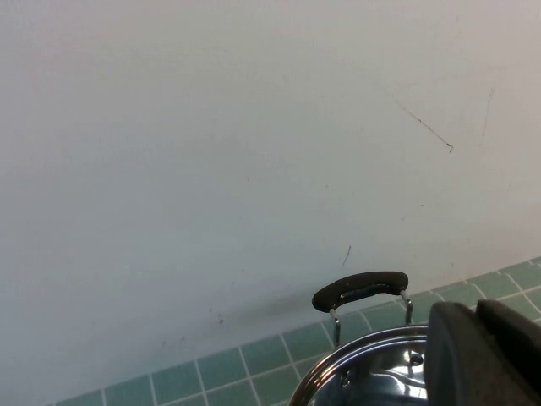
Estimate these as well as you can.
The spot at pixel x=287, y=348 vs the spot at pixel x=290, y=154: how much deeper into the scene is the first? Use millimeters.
111mm
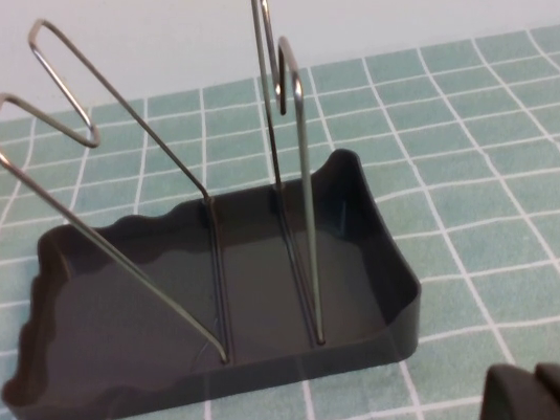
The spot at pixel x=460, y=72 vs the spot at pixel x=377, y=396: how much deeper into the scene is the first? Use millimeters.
256mm
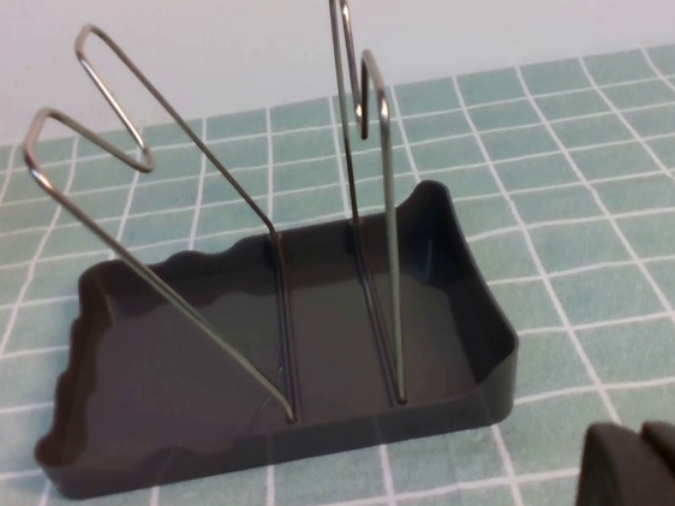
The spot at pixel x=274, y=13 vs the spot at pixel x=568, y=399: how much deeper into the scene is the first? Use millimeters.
211mm
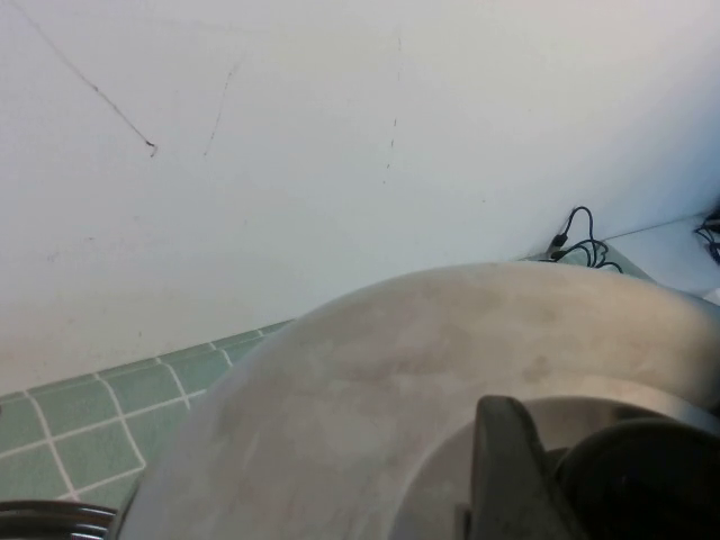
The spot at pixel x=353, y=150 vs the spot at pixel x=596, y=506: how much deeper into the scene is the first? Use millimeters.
377mm
